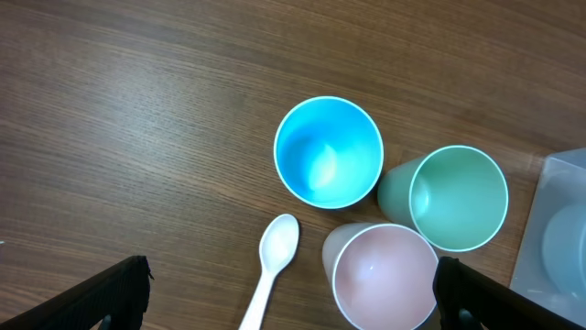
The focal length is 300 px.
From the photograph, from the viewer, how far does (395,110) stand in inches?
11.84

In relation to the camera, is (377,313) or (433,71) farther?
(433,71)

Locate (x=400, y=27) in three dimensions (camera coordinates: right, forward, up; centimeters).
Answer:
(11.2, 30.9, 14.4)

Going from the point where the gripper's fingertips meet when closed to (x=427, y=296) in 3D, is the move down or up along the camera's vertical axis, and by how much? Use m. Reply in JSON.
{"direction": "down", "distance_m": 0.058}

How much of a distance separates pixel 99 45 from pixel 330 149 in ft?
0.776

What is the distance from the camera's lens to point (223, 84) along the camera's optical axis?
0.929 ft

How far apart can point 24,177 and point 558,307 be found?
0.524 m

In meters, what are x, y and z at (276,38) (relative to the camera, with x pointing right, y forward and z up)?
(-0.016, 0.293, 0.126)

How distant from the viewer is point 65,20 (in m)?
0.271

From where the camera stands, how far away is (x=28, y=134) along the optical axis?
10.21 inches

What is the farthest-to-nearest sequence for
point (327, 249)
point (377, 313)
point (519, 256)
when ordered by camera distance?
point (519, 256) → point (327, 249) → point (377, 313)

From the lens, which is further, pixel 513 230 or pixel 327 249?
pixel 513 230

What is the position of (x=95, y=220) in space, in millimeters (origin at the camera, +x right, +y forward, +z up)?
(-174, 260, -48)

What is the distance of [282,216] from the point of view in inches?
10.69

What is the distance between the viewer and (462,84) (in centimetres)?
31.2

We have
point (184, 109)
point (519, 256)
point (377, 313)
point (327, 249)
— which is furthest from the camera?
point (519, 256)

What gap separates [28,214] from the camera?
25.4 cm

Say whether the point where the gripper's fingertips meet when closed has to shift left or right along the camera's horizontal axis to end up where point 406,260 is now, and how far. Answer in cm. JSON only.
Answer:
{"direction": "right", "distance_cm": 8.7}

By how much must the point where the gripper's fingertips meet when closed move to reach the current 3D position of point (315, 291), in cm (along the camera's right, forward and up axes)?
(2.1, 18.1, -8.4)

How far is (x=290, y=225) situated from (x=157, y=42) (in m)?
0.213

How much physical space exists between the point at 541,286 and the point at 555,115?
0.182 m

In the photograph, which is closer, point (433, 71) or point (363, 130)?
point (363, 130)

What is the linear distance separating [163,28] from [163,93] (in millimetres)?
63

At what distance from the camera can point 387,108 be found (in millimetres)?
300

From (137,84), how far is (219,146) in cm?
9.4

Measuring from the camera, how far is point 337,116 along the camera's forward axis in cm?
23.0

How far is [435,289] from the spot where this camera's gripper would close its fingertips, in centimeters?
4.8
